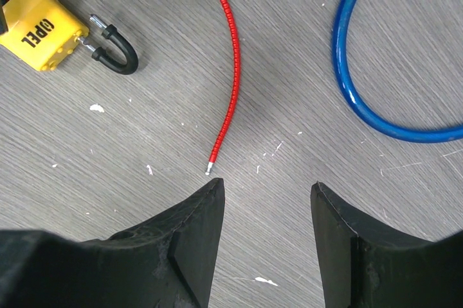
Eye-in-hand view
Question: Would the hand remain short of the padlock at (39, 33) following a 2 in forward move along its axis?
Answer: yes

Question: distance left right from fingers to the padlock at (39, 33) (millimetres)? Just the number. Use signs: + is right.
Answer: -151

